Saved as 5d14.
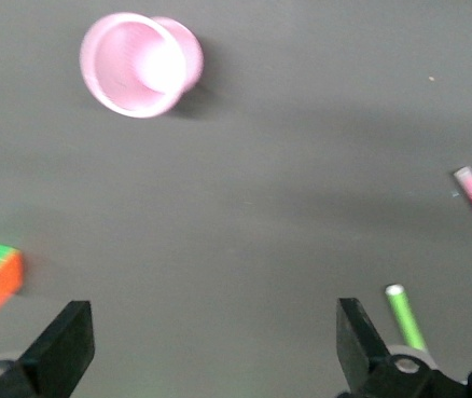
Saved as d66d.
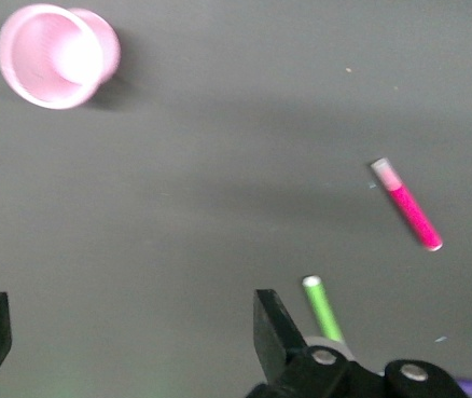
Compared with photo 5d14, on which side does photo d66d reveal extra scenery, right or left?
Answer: right
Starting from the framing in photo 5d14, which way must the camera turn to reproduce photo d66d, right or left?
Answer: right
